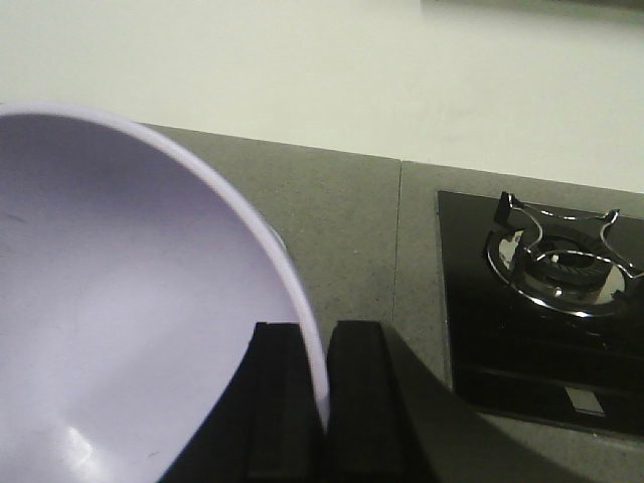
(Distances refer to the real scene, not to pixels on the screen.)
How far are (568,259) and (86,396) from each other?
0.594 metres

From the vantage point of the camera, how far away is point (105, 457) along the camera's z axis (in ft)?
0.529

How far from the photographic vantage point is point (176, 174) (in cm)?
13.2

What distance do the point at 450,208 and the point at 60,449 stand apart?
0.674m

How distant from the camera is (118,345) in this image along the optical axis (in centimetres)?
16.6

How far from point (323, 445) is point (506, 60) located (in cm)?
82.6

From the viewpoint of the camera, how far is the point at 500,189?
83.8cm

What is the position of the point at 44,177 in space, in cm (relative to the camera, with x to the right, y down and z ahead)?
(-7.5, -1.3, 13.7)

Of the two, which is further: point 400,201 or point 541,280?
point 400,201

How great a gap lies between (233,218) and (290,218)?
22.85 inches

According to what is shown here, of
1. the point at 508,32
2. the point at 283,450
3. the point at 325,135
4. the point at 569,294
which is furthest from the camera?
the point at 325,135

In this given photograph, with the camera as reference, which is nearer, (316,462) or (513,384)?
(316,462)

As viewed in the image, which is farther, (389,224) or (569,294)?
(389,224)

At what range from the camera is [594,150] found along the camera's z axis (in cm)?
84.3

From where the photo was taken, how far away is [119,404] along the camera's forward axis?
165 mm

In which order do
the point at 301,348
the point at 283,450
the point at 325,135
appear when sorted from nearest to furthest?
1. the point at 283,450
2. the point at 301,348
3. the point at 325,135

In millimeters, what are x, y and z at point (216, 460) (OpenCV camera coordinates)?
(-14, 33, 71)

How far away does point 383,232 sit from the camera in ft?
2.314

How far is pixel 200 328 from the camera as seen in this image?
0.520 ft

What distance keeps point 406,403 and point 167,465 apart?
0.108 meters

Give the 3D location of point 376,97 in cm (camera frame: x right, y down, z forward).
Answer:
(9.8, -22.0, 85.6)

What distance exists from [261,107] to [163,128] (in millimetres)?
190

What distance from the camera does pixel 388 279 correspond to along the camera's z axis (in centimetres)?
62.1
